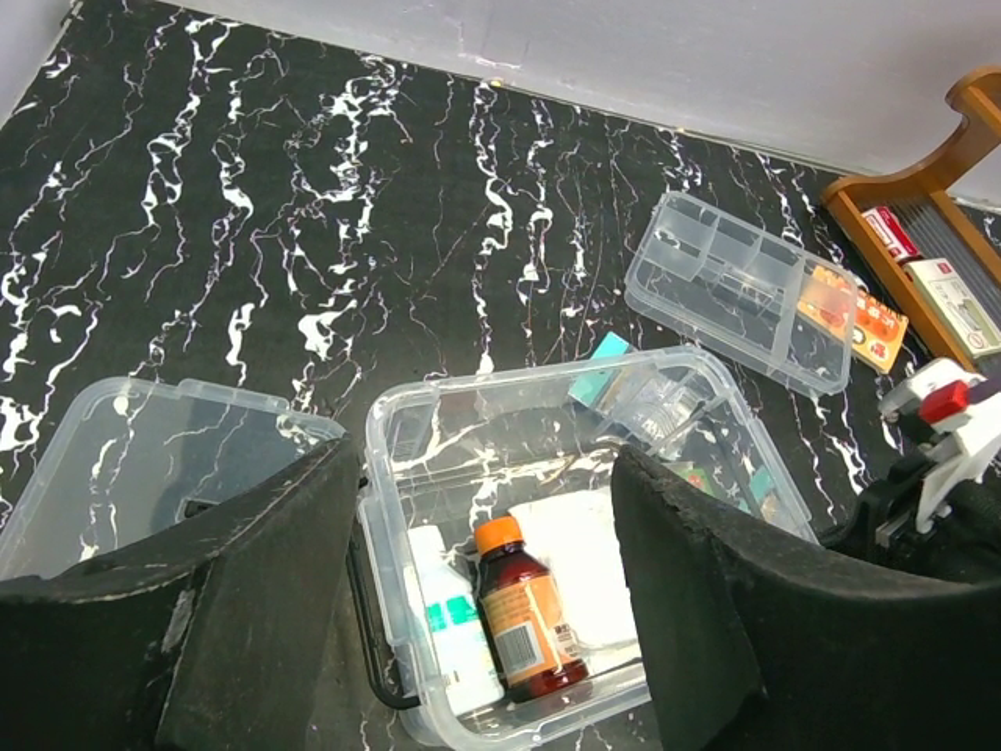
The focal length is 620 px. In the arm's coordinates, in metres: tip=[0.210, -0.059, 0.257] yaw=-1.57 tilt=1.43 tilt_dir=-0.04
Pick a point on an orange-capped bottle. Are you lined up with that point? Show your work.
Orange-capped bottle: pixel (520, 595)
Where the gripper would land if lowered straight down: (403, 581)
Gap right in the image ≈ 0.075 m
Gap up in the image ≈ 0.014 m (as if seen from straight overhead; perspective puts the point's pixel below the landing spot)
Image right, in the arm's axes = (cos(yaw), sin(yaw)) = (cos(-1.57), sin(-1.57)) = (0.001, -1.000)
Image up, in the arm's axes = (-sin(yaw), cos(yaw)) = (1.000, 0.001)
Move = gap right × image right + gap up × image up = 0.075 × (0.001, -1.000) + 0.014 × (1.000, 0.001) = (0.014, -0.075) m
Goal = tip + move = (0.210, -0.059) + (0.014, -0.075) = (0.224, -0.134) m
Distance to move = √(0.014² + (-0.075)²) = 0.076 m
Lined up (within 0.02 m)? 0.076 ≥ 0.02, so no
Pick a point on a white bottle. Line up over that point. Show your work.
White bottle: pixel (474, 687)
Where the gripper would land if lowered straight down: (403, 581)
Gap right in the image ≈ 0.049 m
Gap up in the image ≈ -0.034 m
Image right, in the arm's axes = (cos(yaw), sin(yaw)) = (cos(-1.57), sin(-1.57)) = (0.001, -1.000)
Image up, in the arm's axes = (-sin(yaw), cos(yaw)) = (1.000, 0.001)
Move = gap right × image right + gap up × image up = 0.049 × (0.001, -1.000) + (-0.034) × (1.000, 0.001) = (-0.034, -0.049) m
Goal = tip + move = (0.210, -0.059) + (-0.034, -0.049) = (0.176, -0.108) m
Distance to move = √((-0.034)² + (-0.049)²) = 0.060 m
Lined up already (within 0.02 m)? 0.060 ≥ 0.02, so no
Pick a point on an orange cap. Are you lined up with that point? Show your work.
Orange cap: pixel (502, 531)
Where the gripper would land if lowered straight down: (403, 581)
Gap right in the image ≈ 0.068 m
Gap up in the image ≈ 0.052 m
Image right, in the arm's axes = (cos(yaw), sin(yaw)) = (cos(-1.57), sin(-1.57)) = (0.001, -1.000)
Image up, in the arm's axes = (-sin(yaw), cos(yaw)) = (1.000, 0.001)
Move = gap right × image right + gap up × image up = 0.068 × (0.001, -1.000) + 0.052 × (1.000, 0.001) = (0.052, -0.068) m
Goal = tip + move = (0.210, -0.059) + (0.052, -0.068) = (0.262, -0.127) m
Distance to move = √(0.052² + (-0.068)²) = 0.086 m
Lined up (within 0.02 m)? 0.086 ≥ 0.02, so no
